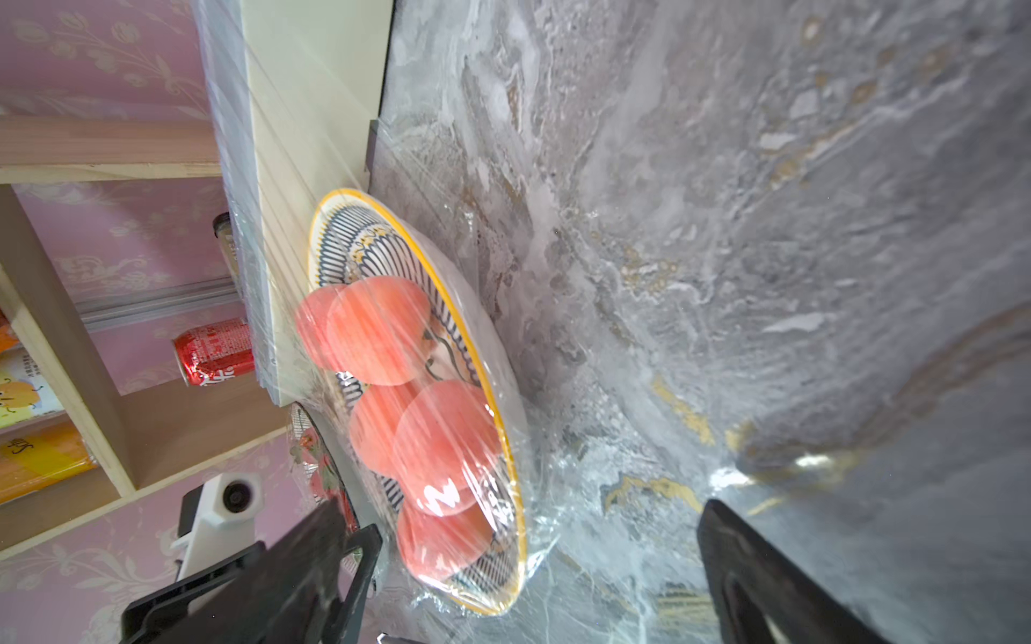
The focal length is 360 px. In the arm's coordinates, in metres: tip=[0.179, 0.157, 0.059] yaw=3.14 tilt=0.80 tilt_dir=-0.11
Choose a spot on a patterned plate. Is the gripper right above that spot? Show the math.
Patterned plate: pixel (363, 242)
Going straight down, the gripper lands at: (623, 428)
Offset right in the image ≈ -0.149 m
Offset up in the image ≈ 0.043 m
Image right, in the arm's axes = (cos(yaw), sin(yaw)) = (cos(3.14), sin(3.14)) = (-1.000, 0.002)
Image up, in the arm's axes = (-sin(yaw), cos(yaw)) = (-0.002, -1.000)
Move = offset right × image right + offset up × image up = -0.149 × (-1.000, 0.002) + 0.043 × (-0.002, -1.000) = (0.149, -0.043) m
New position = tip + move = (0.179, 0.157) + (0.149, -0.043) = (0.328, 0.114) m
Length of the move = √(0.149² + (-0.043)²) = 0.155 m
Lined up (within 0.02 m)? 0.155 ≥ 0.02, so no
